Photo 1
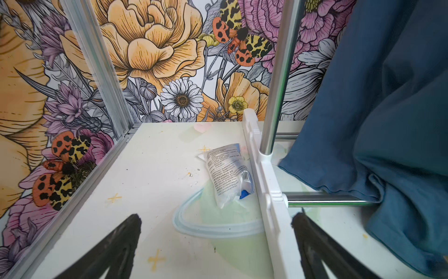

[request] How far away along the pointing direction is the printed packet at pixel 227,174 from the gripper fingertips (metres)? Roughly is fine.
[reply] 0.16
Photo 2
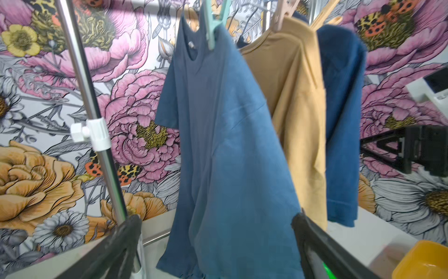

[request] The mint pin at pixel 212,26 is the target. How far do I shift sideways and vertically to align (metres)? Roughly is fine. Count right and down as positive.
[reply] [-0.01, -0.11]
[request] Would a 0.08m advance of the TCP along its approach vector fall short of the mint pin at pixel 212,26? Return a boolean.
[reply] true
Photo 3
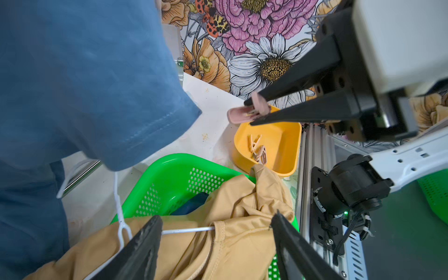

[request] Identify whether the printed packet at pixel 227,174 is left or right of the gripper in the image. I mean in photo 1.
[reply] right
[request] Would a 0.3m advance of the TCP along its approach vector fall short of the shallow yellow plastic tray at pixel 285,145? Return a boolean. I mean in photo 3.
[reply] true
